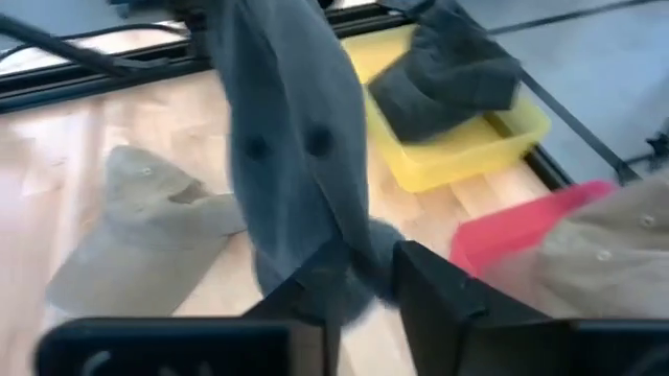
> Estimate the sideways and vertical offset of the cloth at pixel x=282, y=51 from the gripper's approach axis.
Left 2.7 cm, then up 5.9 cm
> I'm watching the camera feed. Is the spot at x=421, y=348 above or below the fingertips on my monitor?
Below
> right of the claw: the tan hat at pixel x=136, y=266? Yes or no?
No
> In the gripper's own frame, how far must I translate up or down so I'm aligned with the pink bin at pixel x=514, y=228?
Down 11.0 cm
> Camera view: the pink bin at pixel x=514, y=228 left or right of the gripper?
Right
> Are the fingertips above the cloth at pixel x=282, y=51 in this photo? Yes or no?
No
